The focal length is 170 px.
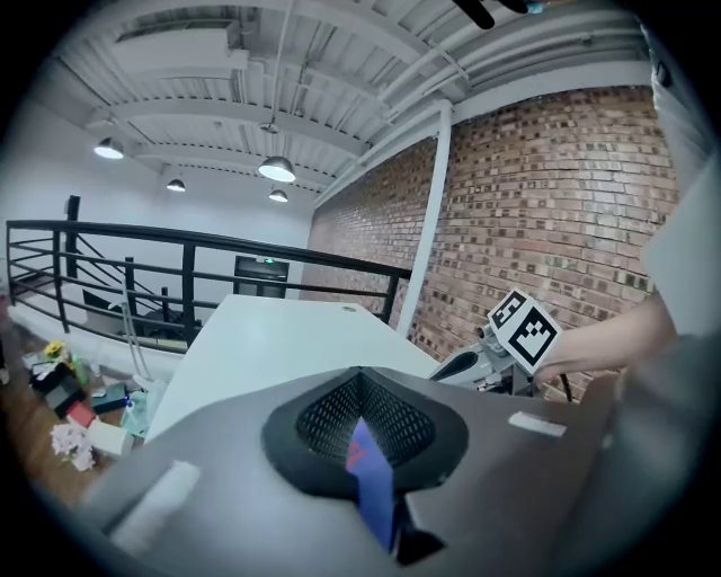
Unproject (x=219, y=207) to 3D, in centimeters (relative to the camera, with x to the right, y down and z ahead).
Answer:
(-420.9, -230.5, 394.3)

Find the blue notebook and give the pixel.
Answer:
(375, 491)

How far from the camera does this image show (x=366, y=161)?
7.714 ft

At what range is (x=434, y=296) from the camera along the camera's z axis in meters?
1.191

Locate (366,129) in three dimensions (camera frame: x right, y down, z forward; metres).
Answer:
(0.089, -2.382, 2.054)

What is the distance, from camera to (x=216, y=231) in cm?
407.2

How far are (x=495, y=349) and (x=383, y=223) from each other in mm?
1881

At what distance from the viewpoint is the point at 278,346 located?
1.191 feet

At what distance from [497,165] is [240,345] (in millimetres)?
1534

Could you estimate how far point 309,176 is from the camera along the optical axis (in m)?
3.884

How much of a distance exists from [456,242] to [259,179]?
577.8cm

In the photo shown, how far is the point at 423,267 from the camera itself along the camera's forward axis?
113.8 centimetres

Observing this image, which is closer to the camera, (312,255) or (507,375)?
(507,375)

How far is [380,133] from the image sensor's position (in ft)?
6.868

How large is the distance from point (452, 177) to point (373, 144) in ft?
6.868

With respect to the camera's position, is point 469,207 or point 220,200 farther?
point 220,200

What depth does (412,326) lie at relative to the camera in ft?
4.398

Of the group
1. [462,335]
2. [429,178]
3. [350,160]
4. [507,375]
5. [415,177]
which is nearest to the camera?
[507,375]
